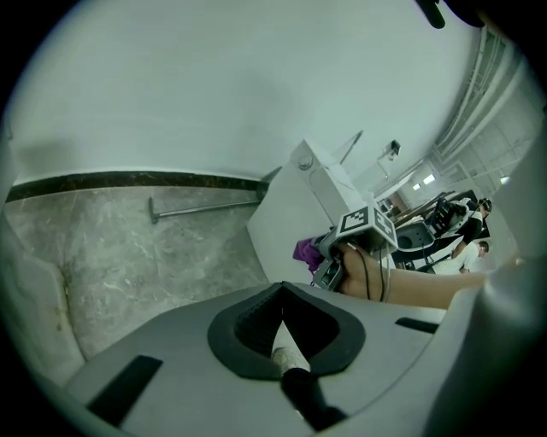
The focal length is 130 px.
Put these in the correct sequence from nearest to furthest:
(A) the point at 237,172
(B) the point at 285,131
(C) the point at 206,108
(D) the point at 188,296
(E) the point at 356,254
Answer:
(E) the point at 356,254 < (C) the point at 206,108 < (D) the point at 188,296 < (B) the point at 285,131 < (A) the point at 237,172

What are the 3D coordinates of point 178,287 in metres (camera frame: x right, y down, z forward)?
(-0.363, 0.246, 0.370)

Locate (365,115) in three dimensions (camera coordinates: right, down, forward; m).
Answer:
(0.561, -0.673, 0.602)

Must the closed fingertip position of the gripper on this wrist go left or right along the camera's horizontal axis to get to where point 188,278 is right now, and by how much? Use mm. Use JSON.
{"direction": "left", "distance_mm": 348}

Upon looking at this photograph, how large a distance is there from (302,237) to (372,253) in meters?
0.251

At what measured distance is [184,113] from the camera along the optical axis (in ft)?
0.999

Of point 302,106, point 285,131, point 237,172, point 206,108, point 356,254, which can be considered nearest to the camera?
point 356,254

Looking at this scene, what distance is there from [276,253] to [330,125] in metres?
0.761

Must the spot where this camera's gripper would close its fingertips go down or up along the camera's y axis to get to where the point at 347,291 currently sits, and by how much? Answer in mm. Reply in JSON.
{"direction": "down", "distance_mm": 61}

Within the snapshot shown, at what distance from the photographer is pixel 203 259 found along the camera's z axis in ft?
1.588

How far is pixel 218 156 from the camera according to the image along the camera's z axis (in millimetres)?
541

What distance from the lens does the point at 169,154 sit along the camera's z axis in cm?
40.3

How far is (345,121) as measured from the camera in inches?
24.33

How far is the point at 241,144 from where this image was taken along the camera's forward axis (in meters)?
0.540

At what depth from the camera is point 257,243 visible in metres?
0.639

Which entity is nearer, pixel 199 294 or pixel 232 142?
pixel 199 294

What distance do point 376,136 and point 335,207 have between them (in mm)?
1108

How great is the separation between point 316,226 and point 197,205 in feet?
1.870

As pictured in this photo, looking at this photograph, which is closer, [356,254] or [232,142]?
[356,254]

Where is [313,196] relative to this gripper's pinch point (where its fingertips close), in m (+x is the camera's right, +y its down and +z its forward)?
(0.098, -0.123, 0.270)

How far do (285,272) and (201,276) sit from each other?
1.130ft

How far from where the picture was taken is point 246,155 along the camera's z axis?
61.3 cm

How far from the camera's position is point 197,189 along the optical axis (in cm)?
62.9

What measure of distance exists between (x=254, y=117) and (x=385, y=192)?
488.2 centimetres

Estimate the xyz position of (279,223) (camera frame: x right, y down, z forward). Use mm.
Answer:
(4, 13, 508)

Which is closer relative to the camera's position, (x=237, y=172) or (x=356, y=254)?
(x=356, y=254)

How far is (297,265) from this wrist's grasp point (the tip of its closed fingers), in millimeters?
382
